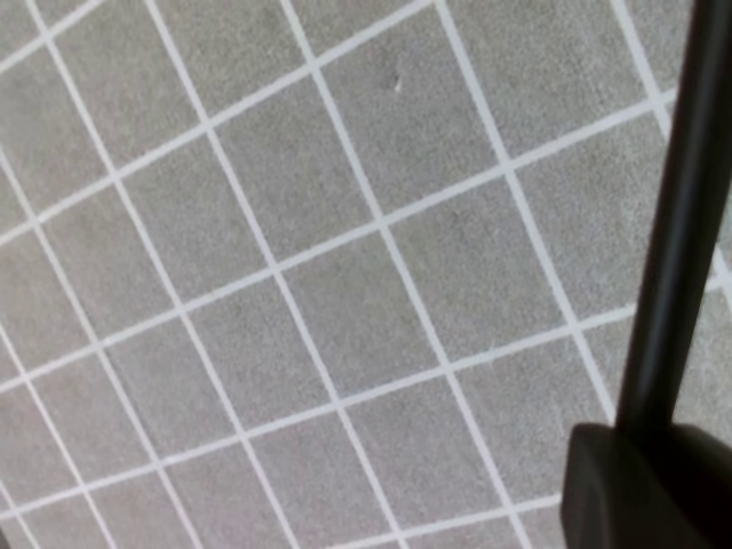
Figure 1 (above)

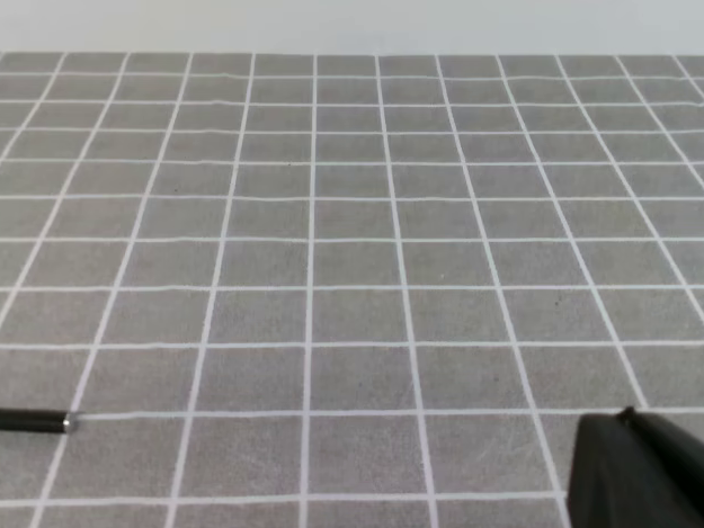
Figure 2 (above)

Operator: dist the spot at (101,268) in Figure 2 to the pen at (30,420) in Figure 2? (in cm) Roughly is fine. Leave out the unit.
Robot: 11
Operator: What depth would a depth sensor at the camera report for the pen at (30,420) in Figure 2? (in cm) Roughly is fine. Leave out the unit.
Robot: 29
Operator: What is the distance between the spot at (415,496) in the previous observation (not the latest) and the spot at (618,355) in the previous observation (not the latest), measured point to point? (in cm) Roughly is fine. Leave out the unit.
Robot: 8
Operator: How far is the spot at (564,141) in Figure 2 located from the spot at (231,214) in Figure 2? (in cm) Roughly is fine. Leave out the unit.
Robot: 26
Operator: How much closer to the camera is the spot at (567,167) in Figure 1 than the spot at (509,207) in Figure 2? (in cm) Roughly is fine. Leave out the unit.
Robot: 25
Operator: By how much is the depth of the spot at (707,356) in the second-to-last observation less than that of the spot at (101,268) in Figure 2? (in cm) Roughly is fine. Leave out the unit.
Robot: 19
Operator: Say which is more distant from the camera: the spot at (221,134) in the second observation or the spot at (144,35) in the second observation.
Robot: spot at (144,35) in the second observation
